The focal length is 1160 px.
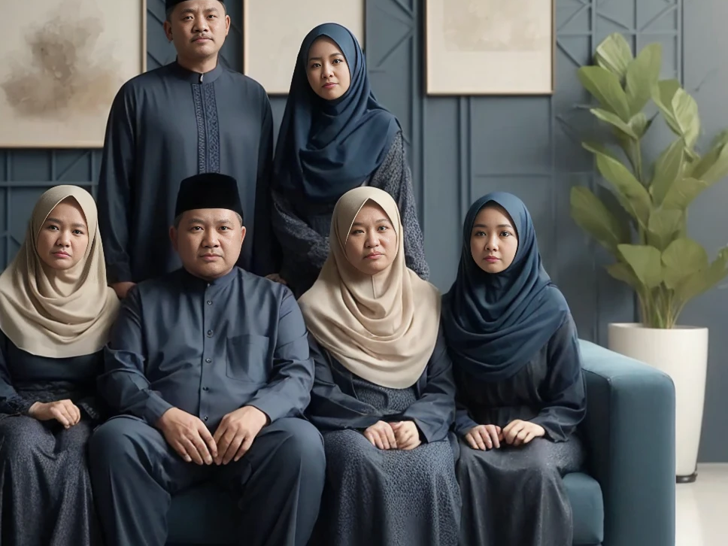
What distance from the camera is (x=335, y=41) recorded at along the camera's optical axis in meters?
3.08

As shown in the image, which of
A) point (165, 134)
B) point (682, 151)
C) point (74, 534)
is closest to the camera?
point (74, 534)

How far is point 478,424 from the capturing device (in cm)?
296

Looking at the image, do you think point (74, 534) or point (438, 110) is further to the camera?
point (438, 110)

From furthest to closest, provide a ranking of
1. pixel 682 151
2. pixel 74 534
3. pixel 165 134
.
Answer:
pixel 682 151 > pixel 165 134 > pixel 74 534

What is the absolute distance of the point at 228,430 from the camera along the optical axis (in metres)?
2.65

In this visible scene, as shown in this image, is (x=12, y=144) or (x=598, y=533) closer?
(x=598, y=533)

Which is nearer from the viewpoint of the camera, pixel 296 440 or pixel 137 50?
pixel 296 440

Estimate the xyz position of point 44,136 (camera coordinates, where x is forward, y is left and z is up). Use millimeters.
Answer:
(4449, 1247, 534)

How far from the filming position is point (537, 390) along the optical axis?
9.71 feet

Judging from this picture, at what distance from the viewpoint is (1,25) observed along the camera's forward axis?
4.41 m

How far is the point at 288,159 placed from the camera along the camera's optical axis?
3197 millimetres

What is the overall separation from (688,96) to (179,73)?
2.04m

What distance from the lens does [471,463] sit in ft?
9.04

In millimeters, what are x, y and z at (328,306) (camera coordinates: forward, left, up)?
(2956, 92, -85)

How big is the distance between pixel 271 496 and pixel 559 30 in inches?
107

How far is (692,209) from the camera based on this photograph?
4756 mm

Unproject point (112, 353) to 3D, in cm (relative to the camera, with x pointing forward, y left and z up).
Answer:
(280, 62, -20)

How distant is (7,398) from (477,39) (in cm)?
258

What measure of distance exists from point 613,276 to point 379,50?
4.19ft

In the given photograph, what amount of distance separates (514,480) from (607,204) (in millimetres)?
2235

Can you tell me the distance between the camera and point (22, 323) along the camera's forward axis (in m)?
2.84

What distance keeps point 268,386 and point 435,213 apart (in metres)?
2.02
